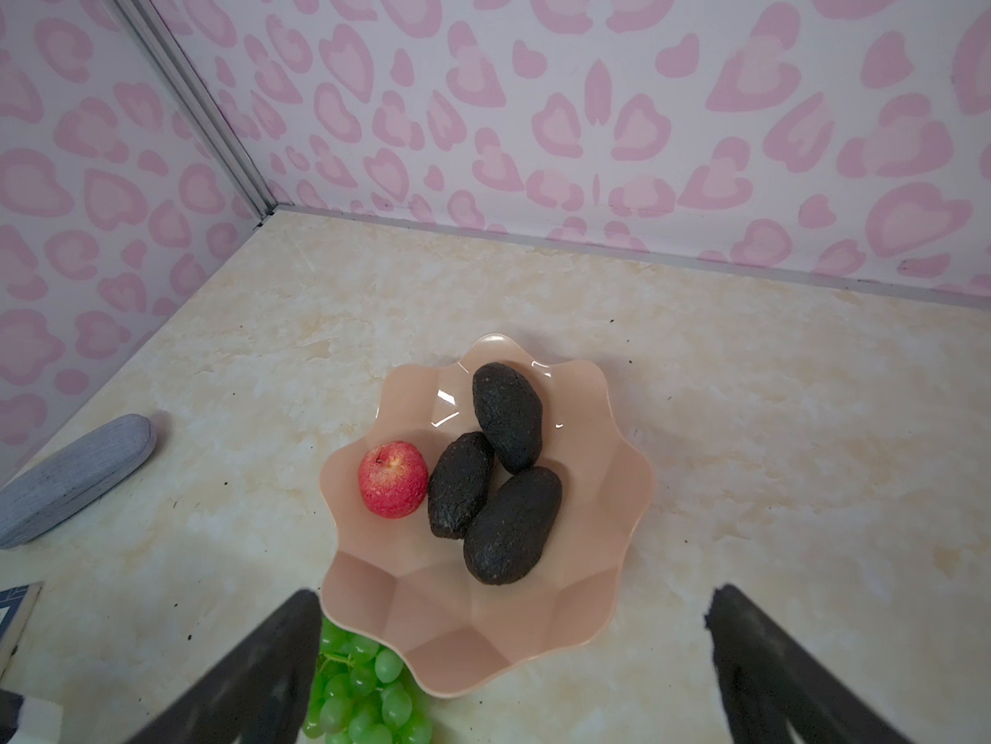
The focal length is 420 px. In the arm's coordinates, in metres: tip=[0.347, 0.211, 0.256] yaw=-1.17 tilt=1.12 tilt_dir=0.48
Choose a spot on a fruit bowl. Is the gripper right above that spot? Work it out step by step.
Fruit bowl: pixel (401, 593)
Spot straight below the gripper: (569, 676)
Offset right in the image: about -0.117 m
Offset up in the image: about 0.049 m
Image right, in the arm's axes = (cos(yaw), sin(yaw)) = (cos(-1.17), sin(-1.17)) = (0.390, -0.921)
Image up, in the arm's axes = (-sin(yaw), cos(yaw)) = (0.921, 0.390)
Move = offset right * image right + offset up * image up = -0.117 * (0.390, -0.921) + 0.049 * (0.921, 0.390) = (-0.001, 0.127) m
New position = tip + move = (0.347, 0.211) + (-0.001, 0.127) = (0.346, 0.338) m
Length of the move = sqrt((-0.001)^2 + 0.127^2) = 0.127 m
Lined up (within 0.02 m)? 0.127 >= 0.02, so no
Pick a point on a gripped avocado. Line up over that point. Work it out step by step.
Gripped avocado: pixel (459, 482)
Spot straight below the gripper: (569, 676)
Offset right in the image: about -0.071 m
Offset up in the image: about 0.116 m
Image right, in the arm's axes = (cos(yaw), sin(yaw)) = (cos(-1.17), sin(-1.17)) = (0.390, -0.921)
Image up, in the arm's axes = (-sin(yaw), cos(yaw)) = (0.921, 0.390)
Move = offset right * image right + offset up * image up = -0.071 * (0.390, -0.921) + 0.116 * (0.921, 0.390) = (0.079, 0.111) m
New position = tip + move = (0.347, 0.211) + (0.079, 0.111) = (0.426, 0.322) m
Length of the move = sqrt(0.079^2 + 0.111^2) = 0.136 m
Already lined up (within 0.02 m)? 0.136 >= 0.02, so no
